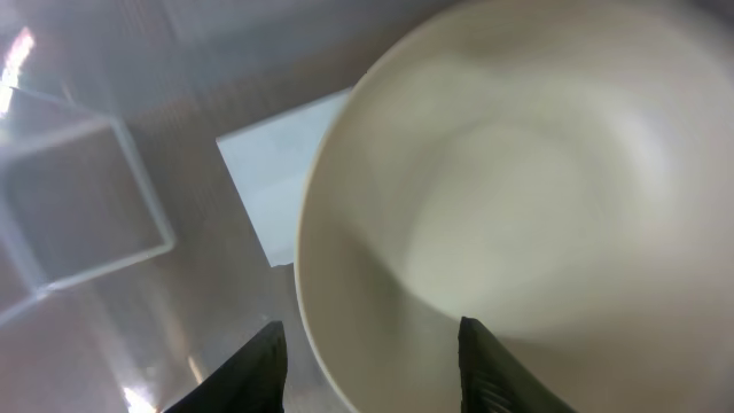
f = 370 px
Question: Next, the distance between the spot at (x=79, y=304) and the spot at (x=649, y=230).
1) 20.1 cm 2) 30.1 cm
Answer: 2

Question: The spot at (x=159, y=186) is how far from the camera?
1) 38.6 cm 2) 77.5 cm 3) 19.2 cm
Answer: 3

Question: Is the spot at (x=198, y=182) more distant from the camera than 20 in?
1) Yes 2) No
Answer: 2

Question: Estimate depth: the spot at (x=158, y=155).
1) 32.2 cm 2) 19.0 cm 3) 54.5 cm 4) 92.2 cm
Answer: 2

